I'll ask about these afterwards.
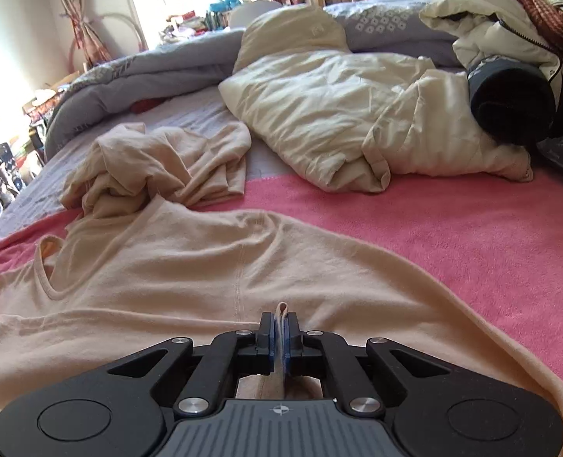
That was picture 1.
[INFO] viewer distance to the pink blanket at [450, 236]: 21cm
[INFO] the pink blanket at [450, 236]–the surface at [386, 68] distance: 33cm
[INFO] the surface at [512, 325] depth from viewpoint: 14cm
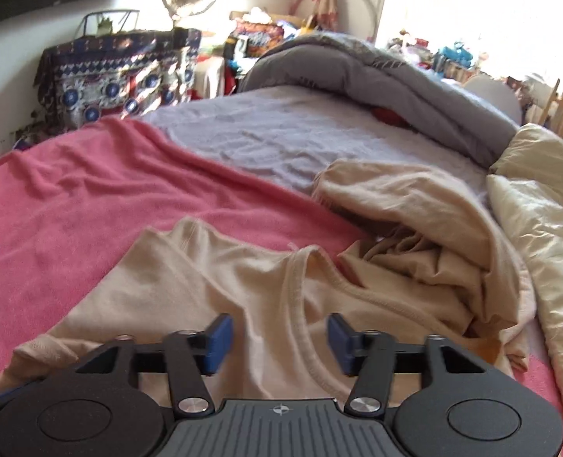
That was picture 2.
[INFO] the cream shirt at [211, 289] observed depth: 19cm
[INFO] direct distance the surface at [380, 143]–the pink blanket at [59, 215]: 53cm
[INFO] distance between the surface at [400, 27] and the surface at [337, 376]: 298cm
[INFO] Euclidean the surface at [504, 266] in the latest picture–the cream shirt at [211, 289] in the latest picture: 21cm
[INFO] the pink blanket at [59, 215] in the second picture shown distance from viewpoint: 23cm
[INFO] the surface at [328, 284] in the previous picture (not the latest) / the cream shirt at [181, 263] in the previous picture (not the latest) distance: 10cm
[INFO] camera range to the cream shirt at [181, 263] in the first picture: 20cm
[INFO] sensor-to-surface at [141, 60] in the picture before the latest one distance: 68cm
